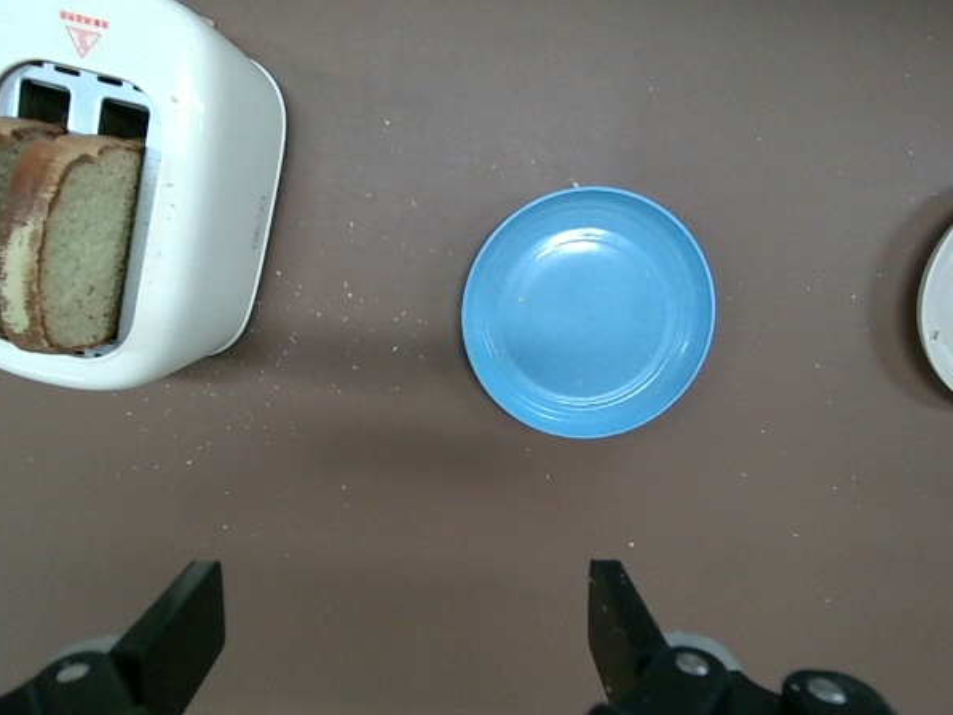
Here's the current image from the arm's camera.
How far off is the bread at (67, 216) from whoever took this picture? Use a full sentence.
The distance from the camera to the bread at (67, 216) is 27.5 cm.

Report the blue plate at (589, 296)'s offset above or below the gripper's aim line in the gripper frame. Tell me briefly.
The gripper should go 6.7 cm up.

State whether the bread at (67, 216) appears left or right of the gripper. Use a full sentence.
To center on the bread at (67, 216), the arm must translate left.

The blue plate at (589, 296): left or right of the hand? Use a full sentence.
To center on the blue plate at (589, 296), the arm must translate right.

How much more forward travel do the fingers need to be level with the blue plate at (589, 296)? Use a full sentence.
The gripper's remaining advance to be level with the blue plate at (589, 296) is 34.0 cm.

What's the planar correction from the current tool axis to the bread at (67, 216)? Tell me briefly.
Move the gripper 16.0 cm left and 10.7 cm up.

